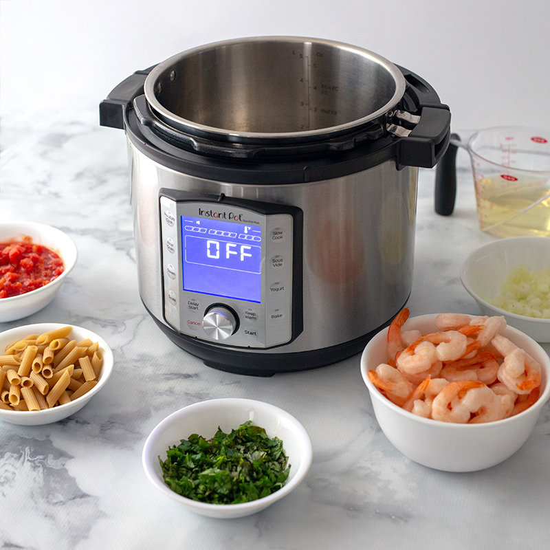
Input: I need to know which of the inner stainless steel pot near <274, 88> and the white ceramic bowl near <227, 421> is farther from the camera.
Output: inner stainless steel pot
Input: Please determine whether the spot at pixel <541, 210> is closer to the camera than the bowl of chopped basil near <227, 456>. Answer yes or no.
Output: no
Input: I need to know: is the spot at pixel <276, 69> nearer the camera than the instant pot pressure cooker near <276, 196> is? Answer yes or no.
Output: no
Input: Work out how far the cooked pink shrimp near <454, 402> is from the camera's viewpoint. Measure in centimetres. Just the number.
Output: 81.1
Input: What is the true 3D distance from the uncooked penne pasta near <58, 389> to the bowl of chopped basil near <227, 456> (centimetres)? Just the number.
Output: 15.7
Input: If I'm looking through this camera, how far away is the uncooked penne pasta near <58, 389> (centimetres)? Just the number.
Output: 89.1
Input: How far from the camera would you say the spot at pixel <342, 74> is (centimetres)? Just the number.
Output: 101.1
